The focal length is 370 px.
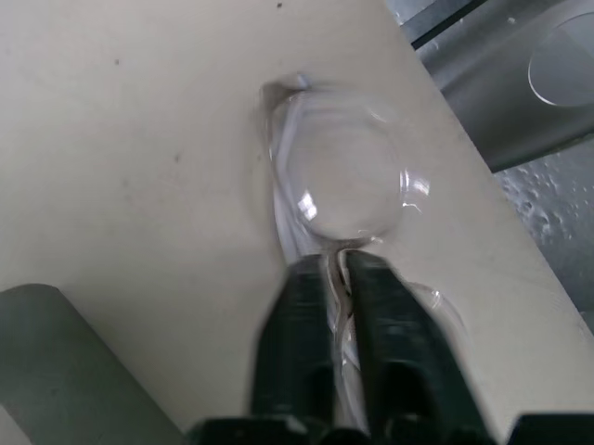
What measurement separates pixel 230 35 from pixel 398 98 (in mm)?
53

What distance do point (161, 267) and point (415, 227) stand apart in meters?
0.076

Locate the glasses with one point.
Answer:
[339,181]

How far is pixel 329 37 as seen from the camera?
107mm

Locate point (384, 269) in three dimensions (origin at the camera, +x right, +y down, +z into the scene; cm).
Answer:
(2.2, 1.1, 9.2)

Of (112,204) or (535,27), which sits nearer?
(112,204)

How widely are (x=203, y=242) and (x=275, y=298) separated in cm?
2.6

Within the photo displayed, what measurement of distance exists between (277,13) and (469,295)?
10.1 centimetres

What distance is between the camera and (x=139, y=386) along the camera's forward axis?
10.3cm

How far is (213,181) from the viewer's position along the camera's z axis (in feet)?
0.346

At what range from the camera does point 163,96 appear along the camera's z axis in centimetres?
10.7

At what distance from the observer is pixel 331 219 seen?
0.352ft

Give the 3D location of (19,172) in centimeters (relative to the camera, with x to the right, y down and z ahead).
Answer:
(-8.3, -1.5, 10.8)

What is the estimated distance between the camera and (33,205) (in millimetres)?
107

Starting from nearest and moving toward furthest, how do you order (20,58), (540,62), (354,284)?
(354,284) < (20,58) < (540,62)

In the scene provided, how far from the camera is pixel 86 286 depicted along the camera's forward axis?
0.345ft

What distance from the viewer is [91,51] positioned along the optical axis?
109mm

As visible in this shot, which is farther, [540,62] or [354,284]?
[540,62]
